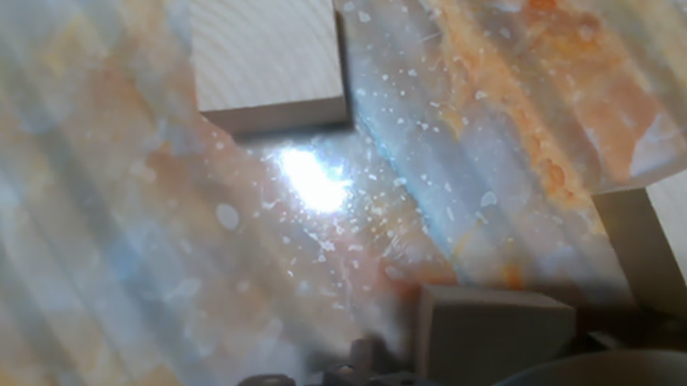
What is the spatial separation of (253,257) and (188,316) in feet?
0.12

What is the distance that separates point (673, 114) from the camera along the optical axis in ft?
0.83

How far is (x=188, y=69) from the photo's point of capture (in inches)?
10.36

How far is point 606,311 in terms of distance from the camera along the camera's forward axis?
0.25 metres

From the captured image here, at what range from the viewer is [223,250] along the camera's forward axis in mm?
258

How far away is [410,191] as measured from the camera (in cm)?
25.6

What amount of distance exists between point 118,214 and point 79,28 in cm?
8.0

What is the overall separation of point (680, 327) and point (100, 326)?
237 millimetres

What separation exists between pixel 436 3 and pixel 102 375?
20.6 centimetres

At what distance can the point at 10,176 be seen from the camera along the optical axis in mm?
264

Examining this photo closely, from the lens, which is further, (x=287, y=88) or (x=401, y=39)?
(x=401, y=39)

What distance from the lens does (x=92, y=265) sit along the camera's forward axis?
0.26m

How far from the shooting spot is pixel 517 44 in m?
0.26

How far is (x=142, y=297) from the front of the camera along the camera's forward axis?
0.26m

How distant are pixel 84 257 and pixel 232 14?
120mm

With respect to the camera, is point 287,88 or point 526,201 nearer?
point 287,88

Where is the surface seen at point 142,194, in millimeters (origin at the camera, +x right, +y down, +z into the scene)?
(-83, 1, 261)

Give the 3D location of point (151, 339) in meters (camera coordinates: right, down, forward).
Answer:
(-0.078, 0.060, 0.257)

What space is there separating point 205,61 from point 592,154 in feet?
0.52

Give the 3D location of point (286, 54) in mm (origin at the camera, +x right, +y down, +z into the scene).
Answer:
(-19, -47, 211)
